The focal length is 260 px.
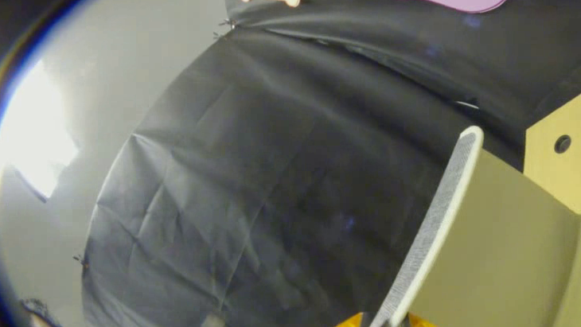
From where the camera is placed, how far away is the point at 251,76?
2.936 ft

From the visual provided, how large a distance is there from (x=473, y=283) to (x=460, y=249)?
0.105 ft

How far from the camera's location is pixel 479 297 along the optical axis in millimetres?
124

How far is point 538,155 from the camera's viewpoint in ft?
1.515

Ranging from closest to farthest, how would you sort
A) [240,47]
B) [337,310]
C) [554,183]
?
[554,183] → [337,310] → [240,47]

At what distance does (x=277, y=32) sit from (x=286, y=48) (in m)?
0.139

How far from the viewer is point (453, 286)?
13.1cm

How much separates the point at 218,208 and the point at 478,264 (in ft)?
2.160

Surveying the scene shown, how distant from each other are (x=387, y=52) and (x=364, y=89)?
0.188 meters

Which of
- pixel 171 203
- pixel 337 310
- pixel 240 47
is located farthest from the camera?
pixel 240 47

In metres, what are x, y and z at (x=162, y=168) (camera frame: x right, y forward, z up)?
(-0.427, 0.791, 0.007)

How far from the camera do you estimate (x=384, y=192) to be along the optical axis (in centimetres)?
64.5

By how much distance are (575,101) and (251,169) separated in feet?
2.946

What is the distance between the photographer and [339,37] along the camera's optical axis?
2.809 ft

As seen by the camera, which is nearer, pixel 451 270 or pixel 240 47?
pixel 451 270

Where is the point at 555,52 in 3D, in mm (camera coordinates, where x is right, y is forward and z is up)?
(649, 381, 435)

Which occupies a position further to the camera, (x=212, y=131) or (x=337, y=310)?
(x=212, y=131)

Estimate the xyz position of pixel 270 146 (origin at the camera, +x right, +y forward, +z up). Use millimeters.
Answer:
(-60, 755, 55)

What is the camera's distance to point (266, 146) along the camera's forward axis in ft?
2.483

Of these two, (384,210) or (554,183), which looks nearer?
(554,183)

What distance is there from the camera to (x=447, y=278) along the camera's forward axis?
0.438 ft

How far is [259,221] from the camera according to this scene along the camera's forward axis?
665 mm
